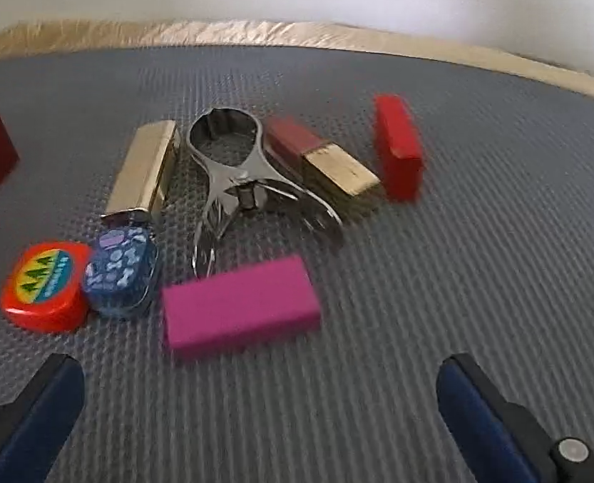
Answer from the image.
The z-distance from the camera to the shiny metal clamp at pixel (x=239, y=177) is 236 mm.
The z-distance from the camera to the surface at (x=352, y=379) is 186 mm.
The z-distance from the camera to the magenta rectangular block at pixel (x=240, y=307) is 187 mm.
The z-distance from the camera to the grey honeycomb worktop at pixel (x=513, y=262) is 227 mm.
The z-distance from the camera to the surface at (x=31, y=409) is 80 mm.
